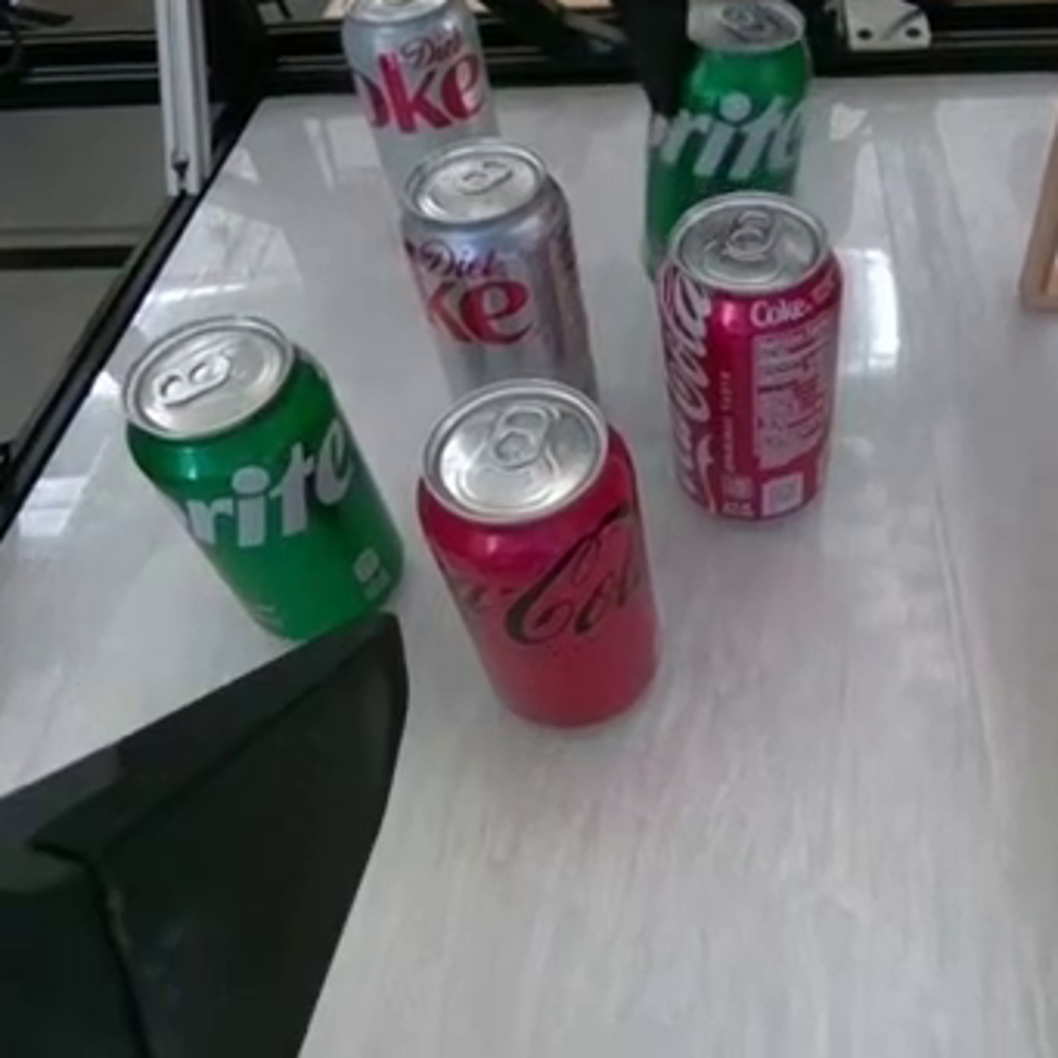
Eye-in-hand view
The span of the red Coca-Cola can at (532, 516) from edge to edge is 61 millimeters.
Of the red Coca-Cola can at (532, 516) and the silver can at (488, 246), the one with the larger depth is the silver can.
